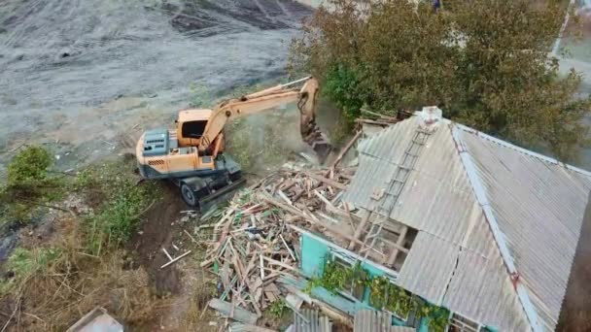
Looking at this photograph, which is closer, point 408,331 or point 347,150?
point 408,331

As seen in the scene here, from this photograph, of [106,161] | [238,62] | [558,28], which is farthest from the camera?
[238,62]

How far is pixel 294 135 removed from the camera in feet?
68.7

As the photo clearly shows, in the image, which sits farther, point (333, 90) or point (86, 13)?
point (86, 13)

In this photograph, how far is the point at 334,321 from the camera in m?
13.3

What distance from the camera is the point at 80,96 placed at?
23.2 metres

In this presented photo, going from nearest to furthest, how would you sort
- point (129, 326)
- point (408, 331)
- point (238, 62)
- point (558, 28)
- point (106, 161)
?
point (408, 331) < point (129, 326) < point (558, 28) < point (106, 161) < point (238, 62)

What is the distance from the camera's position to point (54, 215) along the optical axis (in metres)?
17.2

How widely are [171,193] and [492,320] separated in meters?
12.0

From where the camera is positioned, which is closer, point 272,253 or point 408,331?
point 408,331

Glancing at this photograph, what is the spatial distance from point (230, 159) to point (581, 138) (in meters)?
11.8

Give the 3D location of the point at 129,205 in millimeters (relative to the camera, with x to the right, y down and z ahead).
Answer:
(-5719, 1358, 17375)

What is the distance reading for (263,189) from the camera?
1678 cm

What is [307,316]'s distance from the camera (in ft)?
43.7

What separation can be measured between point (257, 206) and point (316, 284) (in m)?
4.37

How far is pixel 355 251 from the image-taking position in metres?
11.5

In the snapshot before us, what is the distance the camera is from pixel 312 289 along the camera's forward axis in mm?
13477

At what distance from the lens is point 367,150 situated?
12.5 metres

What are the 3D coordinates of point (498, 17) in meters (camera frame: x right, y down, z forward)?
(6.42, -4.70, 15.96)

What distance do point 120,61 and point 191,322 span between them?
16443 millimetres

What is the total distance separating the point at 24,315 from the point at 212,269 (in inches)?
206

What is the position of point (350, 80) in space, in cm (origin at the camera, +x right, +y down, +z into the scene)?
(218, -342, 2002)

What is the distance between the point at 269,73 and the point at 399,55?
901 centimetres
